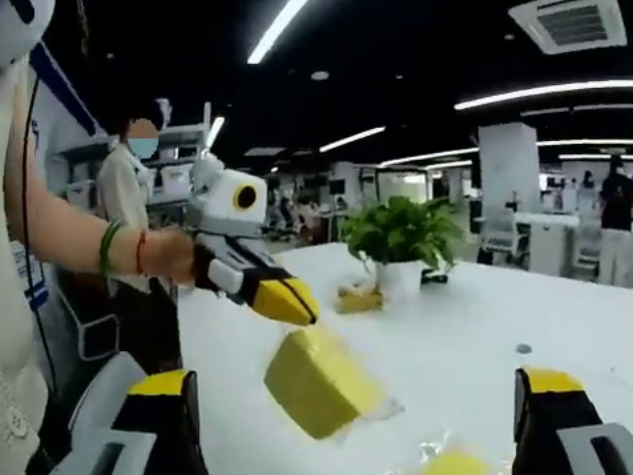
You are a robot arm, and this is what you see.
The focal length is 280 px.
**Give the depth of the large yellow silicone block seen at (315, 383) relative to the camera. No need to be exact. Tell me briefly. Answer "N/A" if you can't see it.**
Somewhere near 0.2 m.

**am i right that the point at (595, 228) is further from camera than the point at (201, 294)
Answer yes or no.**
Yes

**How far does the potted plant lie from the point of view of this shot? No need to be exact. Answer in a sentence. Answer "N/A" if you can't see it.**
The depth is 0.8 m.

